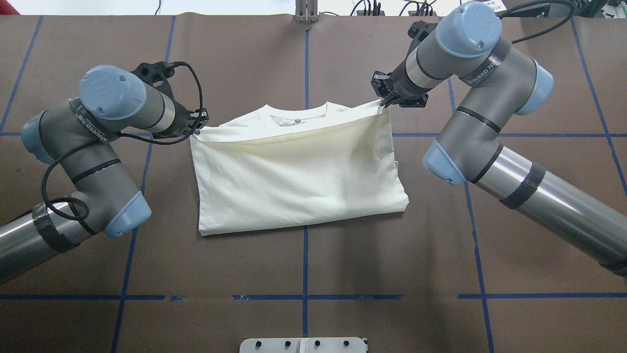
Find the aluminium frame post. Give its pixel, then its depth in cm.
(306, 11), 99.0 cm
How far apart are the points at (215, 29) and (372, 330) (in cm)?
92.0
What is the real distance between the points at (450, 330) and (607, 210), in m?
0.399
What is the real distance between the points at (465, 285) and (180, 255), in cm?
64.8
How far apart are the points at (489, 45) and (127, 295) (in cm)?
83.6
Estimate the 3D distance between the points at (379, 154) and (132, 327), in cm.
67.7
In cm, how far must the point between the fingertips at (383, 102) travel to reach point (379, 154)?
13.0
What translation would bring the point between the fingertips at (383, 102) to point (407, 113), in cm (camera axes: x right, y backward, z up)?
9.2, -13.4, -0.2
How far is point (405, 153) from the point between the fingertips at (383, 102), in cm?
16.3
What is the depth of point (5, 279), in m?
0.488
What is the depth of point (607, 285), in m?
0.771
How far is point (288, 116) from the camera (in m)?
0.912
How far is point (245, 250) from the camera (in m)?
0.791
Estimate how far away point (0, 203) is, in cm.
82.2
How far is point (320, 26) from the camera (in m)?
1.025
